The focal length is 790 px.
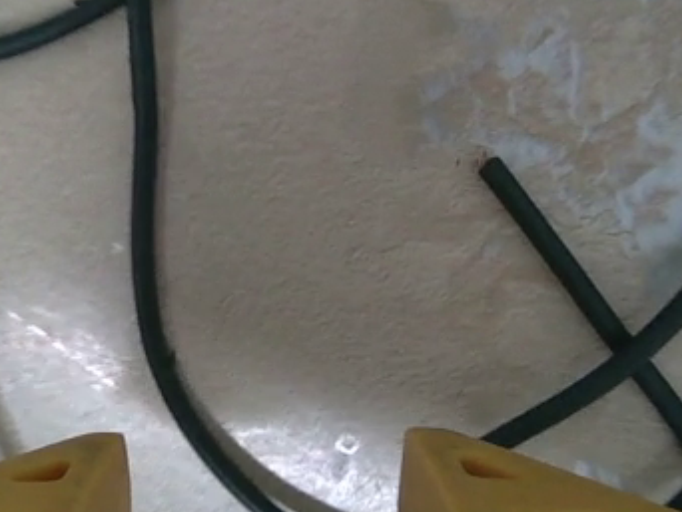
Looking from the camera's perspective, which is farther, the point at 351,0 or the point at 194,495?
the point at 194,495

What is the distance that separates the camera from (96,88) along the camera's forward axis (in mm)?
102

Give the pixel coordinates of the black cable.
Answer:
[140,110]

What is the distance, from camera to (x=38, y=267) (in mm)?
109

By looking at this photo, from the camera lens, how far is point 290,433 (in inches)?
4.50

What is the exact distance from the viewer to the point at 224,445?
0.12 meters

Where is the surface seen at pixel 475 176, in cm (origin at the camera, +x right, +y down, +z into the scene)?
(1.7, -1.0, 10.3)

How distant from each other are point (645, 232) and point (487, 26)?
0.108 ft

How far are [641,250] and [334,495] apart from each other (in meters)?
0.05

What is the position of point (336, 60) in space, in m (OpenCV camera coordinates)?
(-0.001, -0.025, 0.100)

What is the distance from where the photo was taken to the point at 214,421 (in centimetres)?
11.4

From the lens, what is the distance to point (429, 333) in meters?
0.11

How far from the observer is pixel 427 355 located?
0.361 ft

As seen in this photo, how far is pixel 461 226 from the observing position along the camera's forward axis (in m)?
0.10
